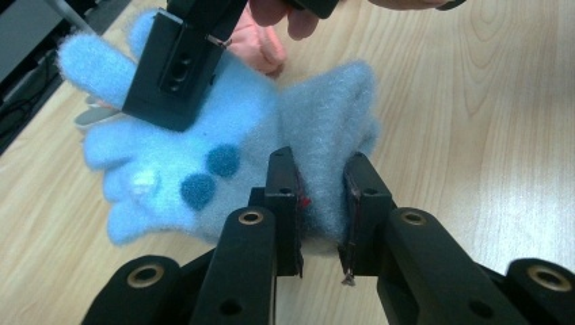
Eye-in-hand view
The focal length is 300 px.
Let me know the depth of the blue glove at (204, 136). Roughly 11.8 centimetres
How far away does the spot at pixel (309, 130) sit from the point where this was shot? Roughly 9.1 centimetres
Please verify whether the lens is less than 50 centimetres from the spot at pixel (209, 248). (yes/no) Yes
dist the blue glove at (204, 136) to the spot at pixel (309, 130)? Roughly 4.8 centimetres
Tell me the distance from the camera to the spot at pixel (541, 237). Roughly 16.2 centimetres
